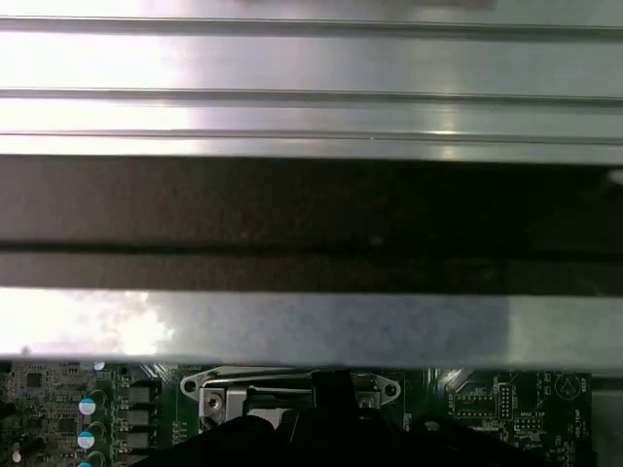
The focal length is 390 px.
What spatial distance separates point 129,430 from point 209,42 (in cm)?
20.2

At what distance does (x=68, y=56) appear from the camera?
8.30 inches

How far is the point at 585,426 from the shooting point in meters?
0.18

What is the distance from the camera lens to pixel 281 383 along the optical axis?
178 mm

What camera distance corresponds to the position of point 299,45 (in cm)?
21.2

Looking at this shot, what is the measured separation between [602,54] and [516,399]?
0.19 meters

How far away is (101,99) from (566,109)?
0.26 metres

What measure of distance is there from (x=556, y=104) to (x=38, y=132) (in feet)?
0.95

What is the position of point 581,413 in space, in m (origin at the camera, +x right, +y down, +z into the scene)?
(0.129, 0.084, 0.181)

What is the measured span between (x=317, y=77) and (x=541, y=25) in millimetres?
127

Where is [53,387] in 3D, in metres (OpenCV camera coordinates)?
(-0.122, 0.071, 0.181)

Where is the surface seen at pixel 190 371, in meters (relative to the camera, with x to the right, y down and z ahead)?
(-0.056, 0.063, 0.182)

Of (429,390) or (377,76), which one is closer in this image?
(429,390)

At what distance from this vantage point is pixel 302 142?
0.707 feet

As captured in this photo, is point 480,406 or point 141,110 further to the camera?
point 141,110

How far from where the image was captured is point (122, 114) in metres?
0.21

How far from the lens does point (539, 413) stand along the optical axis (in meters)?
0.18

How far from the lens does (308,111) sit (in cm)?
21.4

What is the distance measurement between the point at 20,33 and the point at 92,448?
0.22 metres

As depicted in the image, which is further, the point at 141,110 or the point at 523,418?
the point at 141,110

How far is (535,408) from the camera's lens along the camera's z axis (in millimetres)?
181
